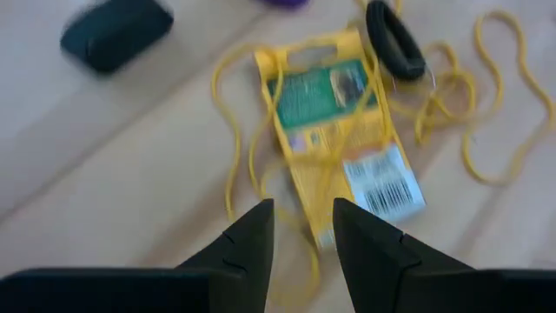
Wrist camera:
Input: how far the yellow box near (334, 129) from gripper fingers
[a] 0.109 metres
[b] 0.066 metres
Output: [b] 0.066 metres
